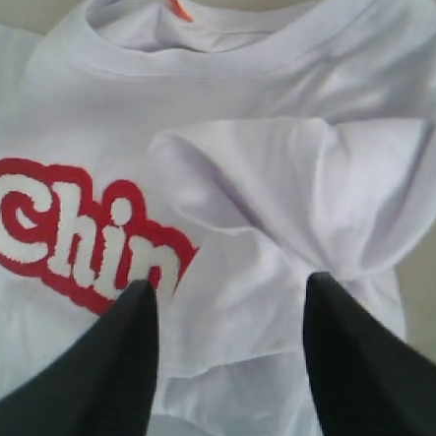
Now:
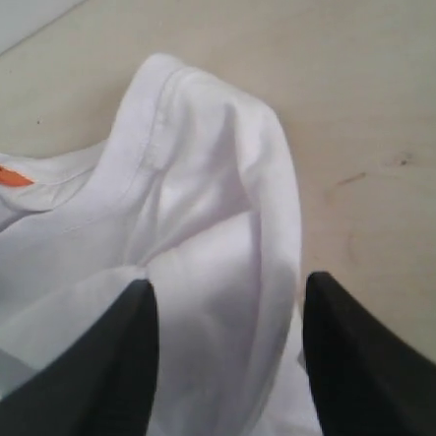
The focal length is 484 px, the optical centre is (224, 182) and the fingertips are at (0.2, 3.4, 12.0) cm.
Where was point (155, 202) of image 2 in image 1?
[314, 83]
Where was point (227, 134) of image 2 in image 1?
[425, 49]
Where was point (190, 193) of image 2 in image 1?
[353, 87]
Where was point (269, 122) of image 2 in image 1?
out of view
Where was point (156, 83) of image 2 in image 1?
out of view
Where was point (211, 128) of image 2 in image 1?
[415, 38]
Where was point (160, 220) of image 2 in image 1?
[314, 100]
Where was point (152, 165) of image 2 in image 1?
[330, 49]
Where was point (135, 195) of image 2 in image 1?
[292, 70]
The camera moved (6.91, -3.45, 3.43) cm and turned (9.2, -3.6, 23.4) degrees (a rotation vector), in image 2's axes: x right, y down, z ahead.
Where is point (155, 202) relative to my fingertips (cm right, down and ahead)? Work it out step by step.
Same point in image 1: (314, 83)
Lens distortion: small
Corrected for the turn = (314, 83) rotated by (-9.2, 3.6, -23.4) degrees = (312, 126)
Parallax in x = 312 - 155 = 157 px
Pixels from centre = 312 - 224 = 88 px
Depth = (focal length * move right - pixels from centre * move ahead) / parallax = (484 * 6.91 - 88 * 3.43) / 157 = (3344.44 - 301.84) / 157 = 3042.6 / 157 = 19.4 cm
Right of the camera = (x - centre x) * depth / focal length = (155 - 224) * 19.4 / 484 = -2.8 cm
Down from the camera = (y - centre y) * depth / focal length = (202 - 182) * 19.4 / 484 = 0.8 cm
Offset = (right, down, depth) - fingertips = (-2.8, 0.8, 19.4) - (0.2, 3.4, 12.0) = (-3.0, -2.6, 7.4) cm
Would the fingertips close on that exact spot? no
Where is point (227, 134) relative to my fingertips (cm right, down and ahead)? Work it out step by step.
Same point in image 1: (425, 49)
Lens distortion: small
Corrected for the turn = (425, 49) rotated by (-9.2, 3.6, -23.4) degrees = (398, 53)
Parallax in x = 398 - 227 = 171 px
Pixels from centre = 398 - 224 = 174 px
Depth = (focal length * move right - pixels from centre * move ahead) / parallax = (484 * 6.91 - 174 * 3.43) / 171 = (3344.44 - 596.82) / 171 = 2747.62 / 171 = 16.1 cm
Right of the camera = (x - centre x) * depth / focal length = (227 - 224) * 16.1 / 484 = 0.1 cm
Down from the camera = (y - centre y) * depth / focal length = (134 - 182) * 16.1 / 484 = -1.6 cm
Offset = (right, down, depth) - fingertips = (0.1, -1.6, 16.1) - (0.2, 3.4, 12.0) = (-0.1, -5.0, 4.1) cm
Would the fingertips close on that exact spot? no
